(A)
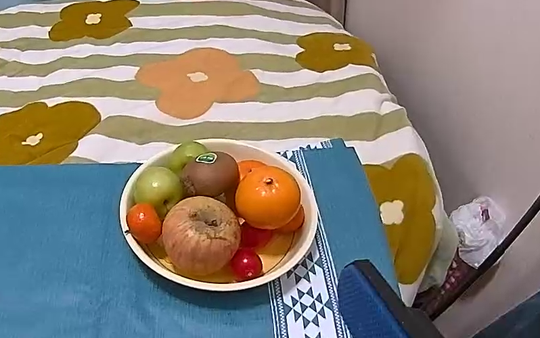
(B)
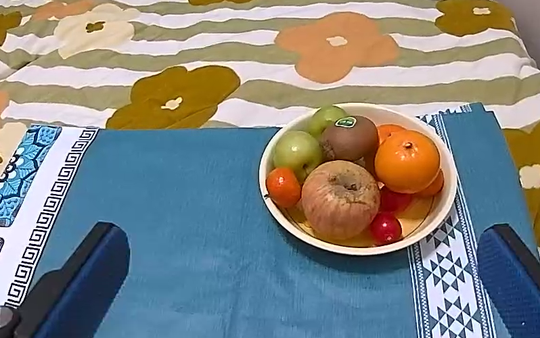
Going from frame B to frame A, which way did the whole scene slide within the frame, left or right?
Left.
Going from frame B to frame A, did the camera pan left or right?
Right.
